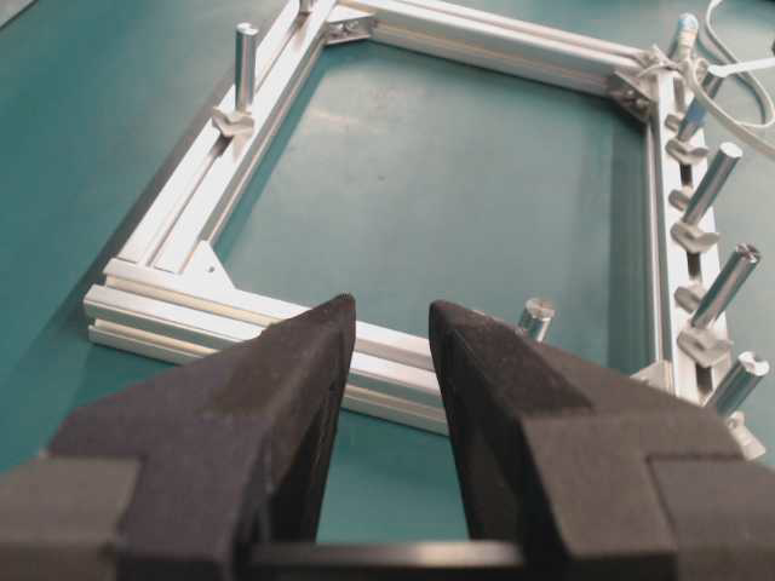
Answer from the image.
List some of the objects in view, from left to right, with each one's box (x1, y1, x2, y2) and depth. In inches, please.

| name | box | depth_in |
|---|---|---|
| silver aluminum frame | [85, 0, 729, 433] | 14.2 |
| silver metal peg | [235, 22, 258, 113] | 16.5 |
| silver metal peg | [517, 298, 556, 343] | 11.9 |
| silver metal peg | [668, 13, 700, 62] | 21.3 |
| silver metal peg | [676, 69, 724, 142] | 19.0 |
| silver metal peg | [682, 142, 742, 225] | 15.7 |
| silver metal peg | [690, 243, 760, 329] | 13.7 |
| silver metal peg | [705, 351, 770, 416] | 11.8 |

